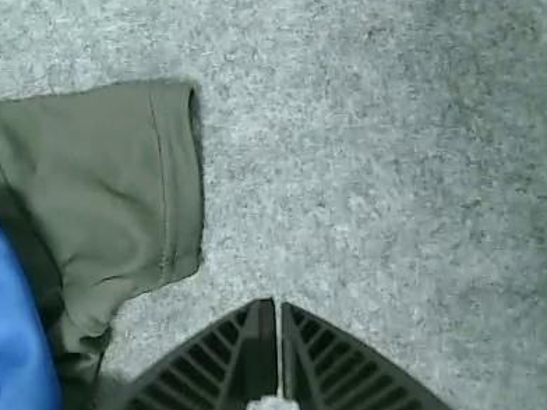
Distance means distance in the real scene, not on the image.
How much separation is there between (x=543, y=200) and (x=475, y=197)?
0.090ft

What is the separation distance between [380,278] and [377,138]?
0.059m

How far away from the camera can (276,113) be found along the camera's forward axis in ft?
0.865

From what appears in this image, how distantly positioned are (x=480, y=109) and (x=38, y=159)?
186 mm

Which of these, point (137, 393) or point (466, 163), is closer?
point (137, 393)

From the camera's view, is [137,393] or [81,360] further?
[81,360]

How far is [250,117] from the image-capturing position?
0.266m

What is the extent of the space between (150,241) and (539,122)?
16.8 centimetres

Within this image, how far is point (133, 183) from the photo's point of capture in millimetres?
270

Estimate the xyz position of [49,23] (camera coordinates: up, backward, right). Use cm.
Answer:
(7.9, -28.0, -9.7)

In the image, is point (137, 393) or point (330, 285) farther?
point (330, 285)

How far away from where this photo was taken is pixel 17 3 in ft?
0.926

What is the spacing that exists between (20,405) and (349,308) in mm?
134

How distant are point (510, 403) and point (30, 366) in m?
0.196

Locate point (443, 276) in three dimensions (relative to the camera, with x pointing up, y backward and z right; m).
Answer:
(-0.030, -0.262, 0.071)

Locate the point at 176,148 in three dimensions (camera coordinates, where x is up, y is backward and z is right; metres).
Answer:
(0.024, -0.268, -0.041)

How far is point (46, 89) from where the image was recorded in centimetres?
28.3

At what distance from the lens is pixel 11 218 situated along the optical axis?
10.83 inches

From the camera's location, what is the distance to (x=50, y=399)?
0.254 meters

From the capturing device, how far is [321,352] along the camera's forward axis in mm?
114

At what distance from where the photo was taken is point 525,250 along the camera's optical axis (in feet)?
0.845
